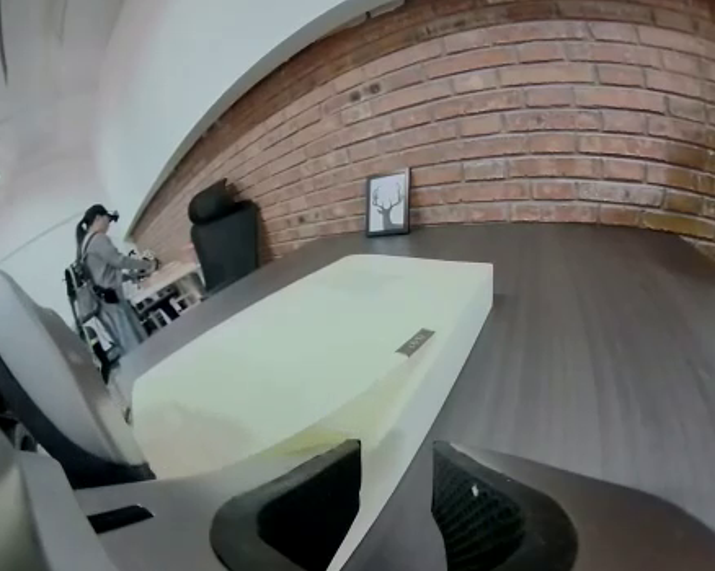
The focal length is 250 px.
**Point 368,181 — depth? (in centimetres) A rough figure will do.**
78

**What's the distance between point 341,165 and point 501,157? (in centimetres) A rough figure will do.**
50

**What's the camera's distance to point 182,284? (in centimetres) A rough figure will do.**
169

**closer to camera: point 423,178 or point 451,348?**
point 451,348

